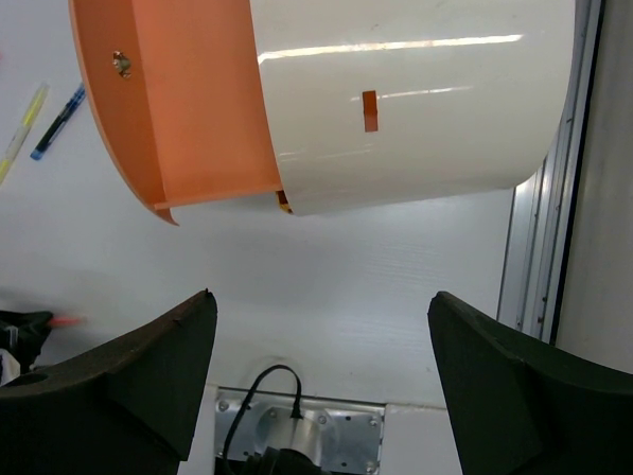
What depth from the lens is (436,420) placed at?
48.7 cm

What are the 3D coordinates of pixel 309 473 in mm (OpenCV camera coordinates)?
(-7, 218, 383)

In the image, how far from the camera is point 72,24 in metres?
0.229

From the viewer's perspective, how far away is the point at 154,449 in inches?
3.78

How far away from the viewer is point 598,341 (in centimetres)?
42.2

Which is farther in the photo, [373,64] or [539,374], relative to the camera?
[373,64]

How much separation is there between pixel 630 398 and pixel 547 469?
28 millimetres

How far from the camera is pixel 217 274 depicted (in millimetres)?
495

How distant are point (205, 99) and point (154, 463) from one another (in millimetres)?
250

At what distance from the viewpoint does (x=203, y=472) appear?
51.9cm

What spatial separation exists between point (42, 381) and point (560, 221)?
0.543 m

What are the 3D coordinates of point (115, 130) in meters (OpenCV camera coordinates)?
(-0.121, -0.064, 0.252)

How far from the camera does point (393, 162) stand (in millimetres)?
248

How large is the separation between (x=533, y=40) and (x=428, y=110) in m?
0.062

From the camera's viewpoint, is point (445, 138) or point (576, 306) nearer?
point (445, 138)

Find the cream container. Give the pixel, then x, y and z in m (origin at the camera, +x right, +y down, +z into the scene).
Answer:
(407, 97), at (0.049, -0.075, 0.222)

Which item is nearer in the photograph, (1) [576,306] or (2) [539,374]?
(2) [539,374]

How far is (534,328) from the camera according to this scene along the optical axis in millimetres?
497
